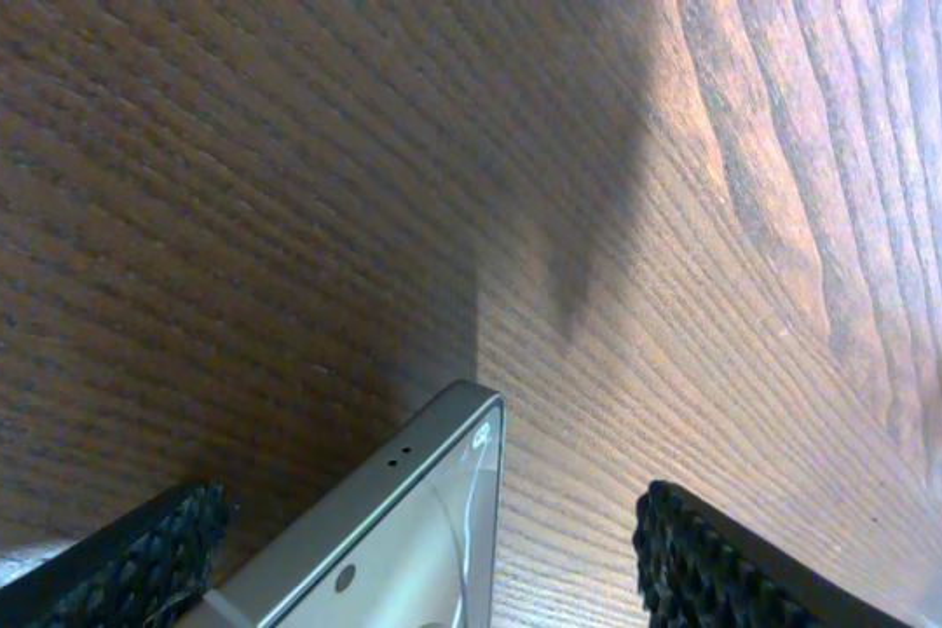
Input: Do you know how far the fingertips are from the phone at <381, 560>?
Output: ~1.7 centimetres
